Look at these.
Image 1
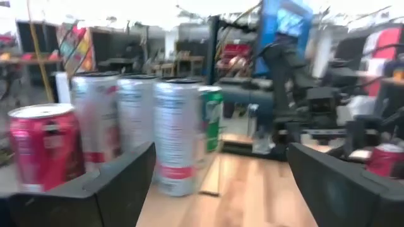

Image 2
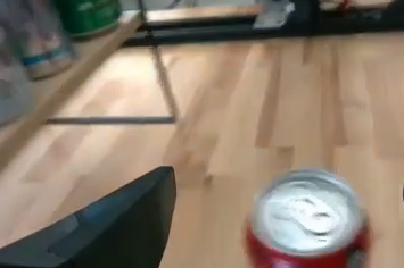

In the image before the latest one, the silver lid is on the left.
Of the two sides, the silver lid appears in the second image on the right.
